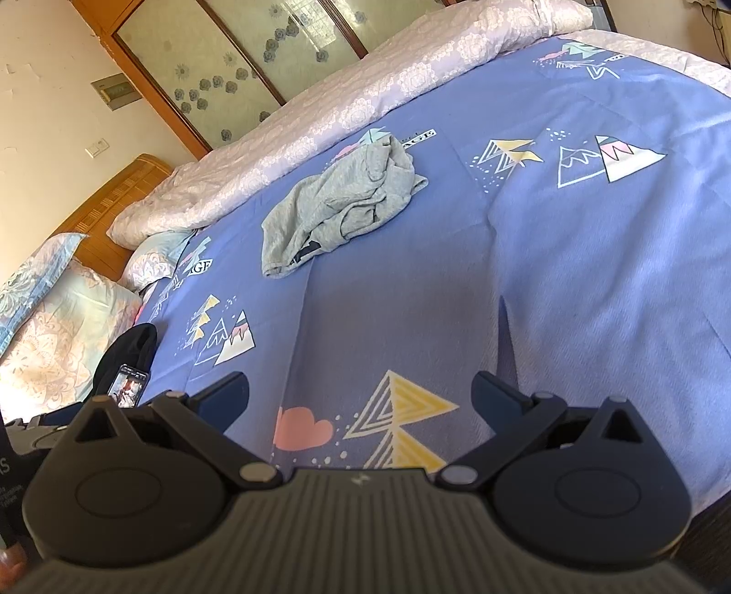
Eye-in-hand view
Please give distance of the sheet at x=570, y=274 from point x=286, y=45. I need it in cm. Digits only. 227.9
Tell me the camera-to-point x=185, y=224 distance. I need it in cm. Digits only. 108.2
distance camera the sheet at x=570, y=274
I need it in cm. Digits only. 24.0
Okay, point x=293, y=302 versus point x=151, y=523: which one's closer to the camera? point x=151, y=523
